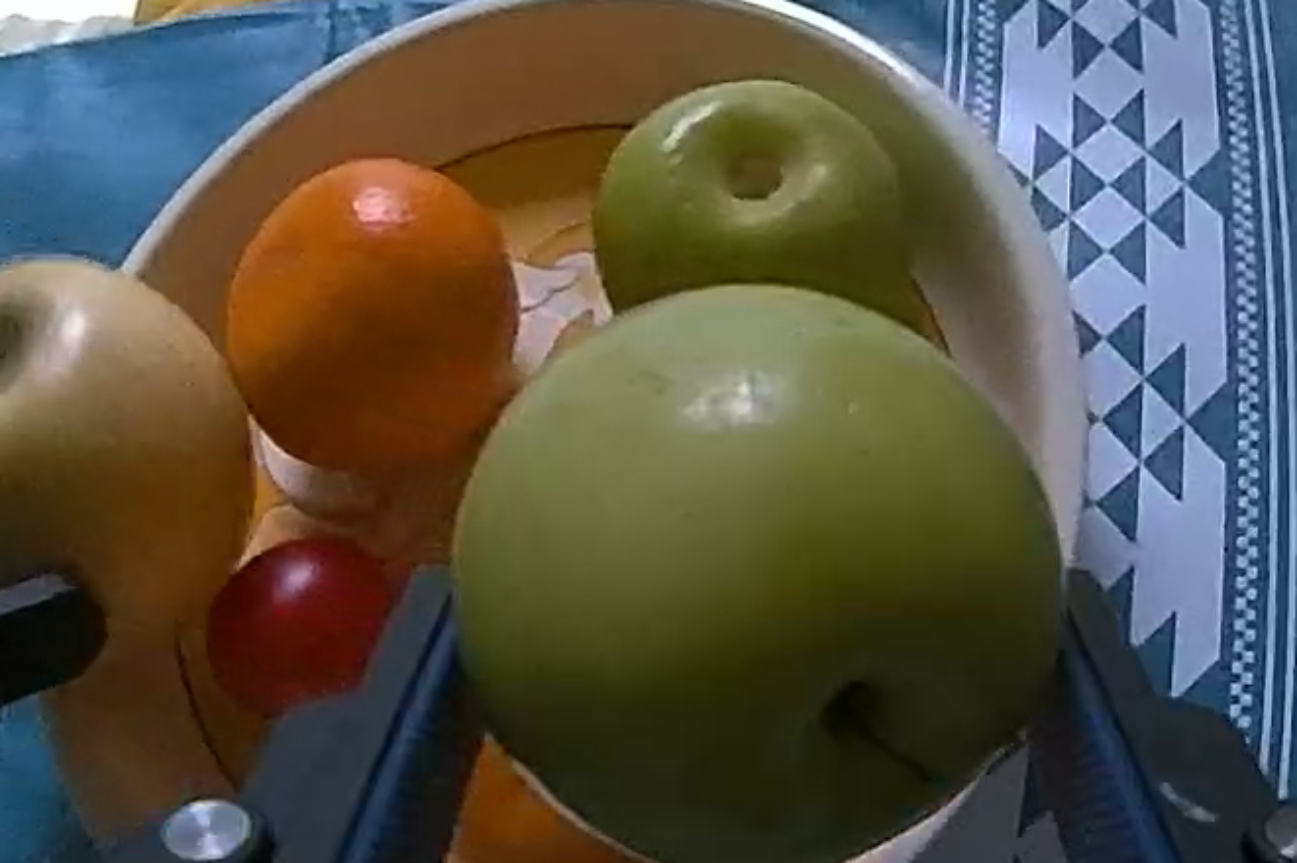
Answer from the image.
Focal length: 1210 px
The green apple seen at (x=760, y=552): which way does the red tomato seen at (x=303, y=614) have to move to get there, right or left?
right
Is the green apple narrow enough to fit in the gripper, which opens to 3 centimetres? Write 1 for yes and 0 for no.
0
Taking the green apple as the reference, is the red tomato seen at (x=303, y=614) farther or closer from the camera's point of view?
farther
